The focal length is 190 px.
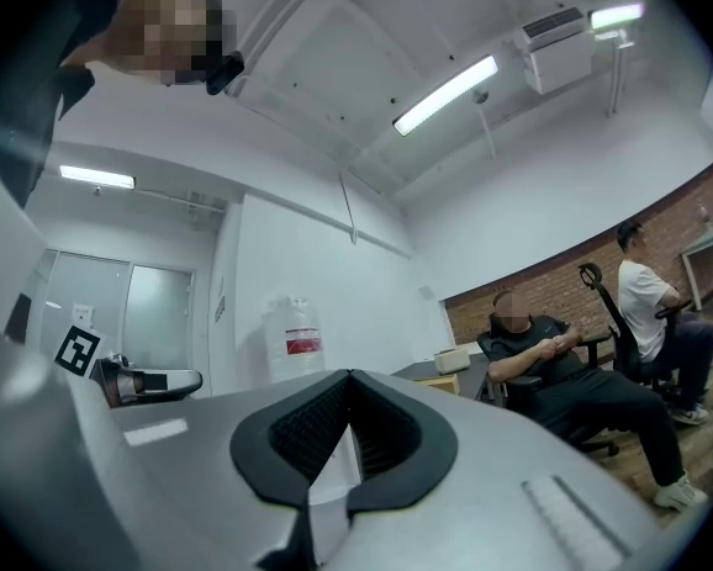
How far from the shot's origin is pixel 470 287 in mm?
2211

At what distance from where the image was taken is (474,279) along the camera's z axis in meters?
2.18

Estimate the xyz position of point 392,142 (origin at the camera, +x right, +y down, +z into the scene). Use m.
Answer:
(0.476, -1.849, 2.031)

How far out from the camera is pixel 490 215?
2.06 m

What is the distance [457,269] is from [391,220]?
114.3cm

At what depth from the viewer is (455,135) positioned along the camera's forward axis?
1900 millimetres

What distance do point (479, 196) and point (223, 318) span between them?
3.15 metres

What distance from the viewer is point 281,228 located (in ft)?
3.98

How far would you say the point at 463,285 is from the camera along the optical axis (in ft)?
7.47

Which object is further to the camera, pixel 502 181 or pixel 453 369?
pixel 502 181

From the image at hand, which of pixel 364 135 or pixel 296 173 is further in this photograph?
pixel 364 135

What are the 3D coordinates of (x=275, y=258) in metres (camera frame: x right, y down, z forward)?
(-0.506, -0.170, 1.101)

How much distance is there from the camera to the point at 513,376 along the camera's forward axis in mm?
670

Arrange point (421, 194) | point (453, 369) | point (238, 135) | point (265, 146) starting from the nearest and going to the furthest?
point (453, 369), point (238, 135), point (265, 146), point (421, 194)

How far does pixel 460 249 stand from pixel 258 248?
2411mm

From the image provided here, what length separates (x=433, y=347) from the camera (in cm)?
222.0

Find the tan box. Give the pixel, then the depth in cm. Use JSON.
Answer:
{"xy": [443, 382], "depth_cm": 65.3}

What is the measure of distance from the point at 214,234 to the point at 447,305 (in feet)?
12.59
